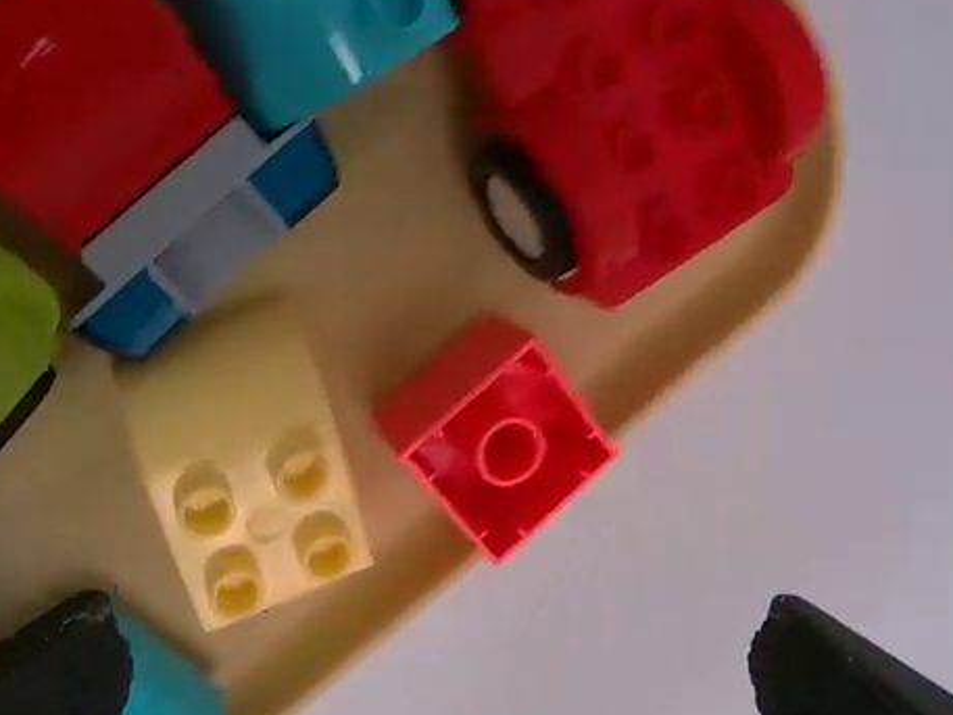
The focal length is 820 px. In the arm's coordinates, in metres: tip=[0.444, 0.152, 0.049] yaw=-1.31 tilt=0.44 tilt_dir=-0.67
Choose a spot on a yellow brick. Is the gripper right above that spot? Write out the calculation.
Yellow brick: pixel (249, 461)
Going straight down, the gripper lands at: (335, 493)
Error right in the image ~ -0.014 m
Error up in the image ~ 0.007 m
Image right, in the arm's axes = (cos(yaw), sin(yaw)) = (cos(-1.31), sin(-1.31)) = (0.258, -0.966)
Image up, in the arm's axes = (-sin(yaw), cos(yaw)) = (0.966, 0.258)
Move = error right * image right + error up * image up = -0.014 * (0.258, -0.966) + 0.007 * (0.966, 0.258) = (0.003, 0.015) m
Goal = tip + move = (0.444, 0.152) + (0.003, 0.015) = (0.447, 0.167) m
Distance to move = sqrt(0.003**2 + 0.015**2) = 0.015 m
Lined up (within 0.02 m)? 0.015 < 0.02, so yes
